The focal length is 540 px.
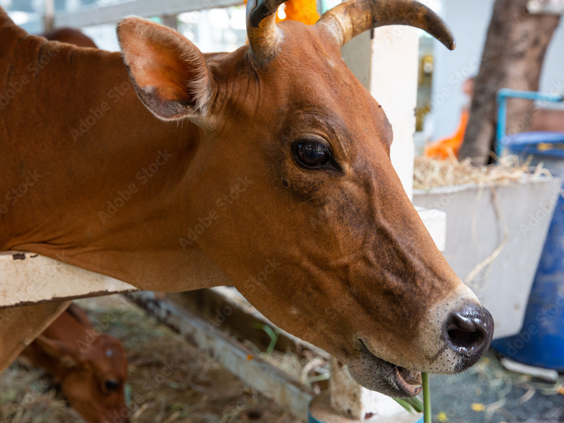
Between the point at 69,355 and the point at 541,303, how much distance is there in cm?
324

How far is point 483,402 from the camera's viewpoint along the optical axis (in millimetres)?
3610

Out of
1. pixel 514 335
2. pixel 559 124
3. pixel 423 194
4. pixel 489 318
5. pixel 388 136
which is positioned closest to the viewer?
pixel 489 318

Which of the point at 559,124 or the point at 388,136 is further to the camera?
the point at 559,124

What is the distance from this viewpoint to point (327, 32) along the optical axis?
1.68 meters

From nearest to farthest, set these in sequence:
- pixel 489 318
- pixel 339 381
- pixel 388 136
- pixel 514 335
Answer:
pixel 489 318
pixel 388 136
pixel 339 381
pixel 514 335

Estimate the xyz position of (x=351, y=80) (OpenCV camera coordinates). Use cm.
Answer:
(20, -37, 154)

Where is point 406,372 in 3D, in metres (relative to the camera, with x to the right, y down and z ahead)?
(0.33, 0.43, 1.45)

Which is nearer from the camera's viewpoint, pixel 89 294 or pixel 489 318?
pixel 489 318

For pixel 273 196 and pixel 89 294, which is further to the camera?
pixel 89 294

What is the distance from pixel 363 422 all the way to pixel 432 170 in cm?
202

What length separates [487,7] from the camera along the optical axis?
11.9 metres

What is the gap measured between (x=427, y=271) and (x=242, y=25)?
6812 millimetres

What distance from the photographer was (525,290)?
374 cm

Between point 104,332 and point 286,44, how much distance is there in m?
3.68

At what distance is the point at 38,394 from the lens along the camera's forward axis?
3.50m

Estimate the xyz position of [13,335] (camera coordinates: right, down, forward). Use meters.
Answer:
(-1.01, 0.47, 2.00)

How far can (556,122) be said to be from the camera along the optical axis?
26.4ft

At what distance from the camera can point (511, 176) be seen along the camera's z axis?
350 cm

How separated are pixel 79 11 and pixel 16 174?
11.5 ft

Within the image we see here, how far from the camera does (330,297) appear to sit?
1416mm

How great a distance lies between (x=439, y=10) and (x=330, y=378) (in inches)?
479

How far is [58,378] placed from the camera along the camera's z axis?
3038mm
